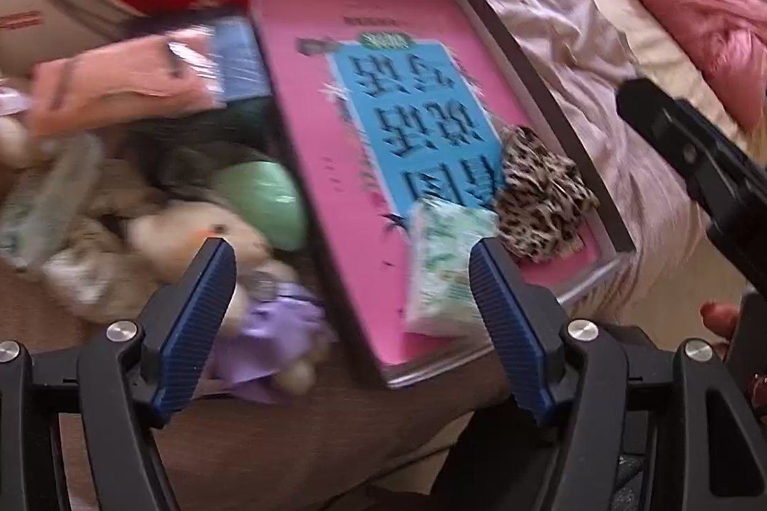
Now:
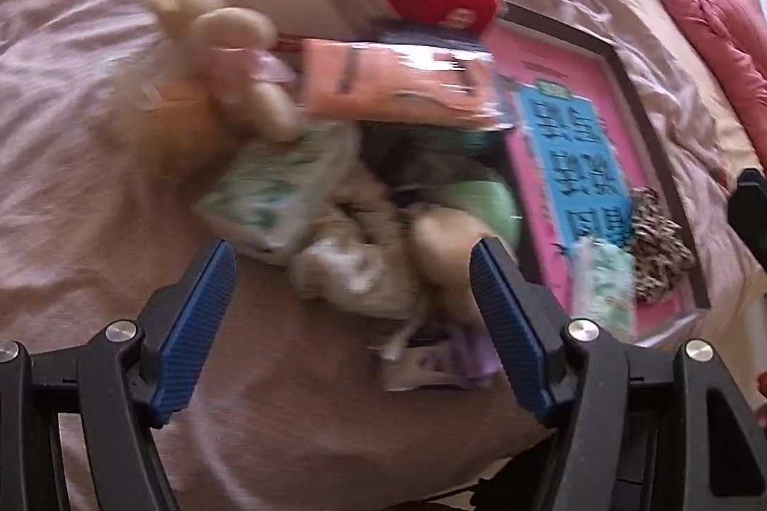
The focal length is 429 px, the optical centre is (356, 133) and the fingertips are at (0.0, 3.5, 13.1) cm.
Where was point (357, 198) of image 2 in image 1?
[115, 207]
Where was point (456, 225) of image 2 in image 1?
[178, 221]
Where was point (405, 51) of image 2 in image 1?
[118, 49]
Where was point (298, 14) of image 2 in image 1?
[50, 41]
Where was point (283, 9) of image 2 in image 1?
[39, 40]
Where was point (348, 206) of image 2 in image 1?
[110, 217]
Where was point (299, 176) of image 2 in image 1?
[39, 197]
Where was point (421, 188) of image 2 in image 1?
[176, 185]
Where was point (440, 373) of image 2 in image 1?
[216, 381]
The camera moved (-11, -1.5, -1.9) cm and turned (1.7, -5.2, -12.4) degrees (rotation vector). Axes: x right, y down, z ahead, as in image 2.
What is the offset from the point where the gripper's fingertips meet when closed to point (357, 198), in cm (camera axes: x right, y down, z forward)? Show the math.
Match in image 1: (115, 207)
Lens distortion: too large to triangulate
Depth by eye ≈ 21.9 cm
Right of the camera = (x − centre x) × depth ÷ focal length = (357 − 356) × 21.9 ÷ 429 = 0.1 cm
Down from the camera = (y − centre y) × depth ÷ focal length = (198 − 133) × 21.9 ÷ 429 = 3.3 cm
Offset = (right, down, depth) − fingertips = (0.1, 3.3, 21.9) − (0.0, 3.5, 13.1) = (0.1, -0.2, 8.8) cm
Between the fingers? no
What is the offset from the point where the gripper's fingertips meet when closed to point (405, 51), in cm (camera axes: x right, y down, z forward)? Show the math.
Match in image 1: (118, 49)
Lens distortion: too large to triangulate
Depth by eye ≈ 20.5 cm
Right of the camera = (x − centre x) × depth ÷ focal length = (405 − 356) × 20.5 ÷ 429 = 2.3 cm
Down from the camera = (y − centre y) × depth ÷ focal length = (51 − 133) × 20.5 ÷ 429 = -3.9 cm
Offset = (right, down, depth) − fingertips = (2.3, -3.9, 20.5) − (0.0, 3.5, 13.1) = (2.3, -7.4, 7.4) cm
Between the fingers? no
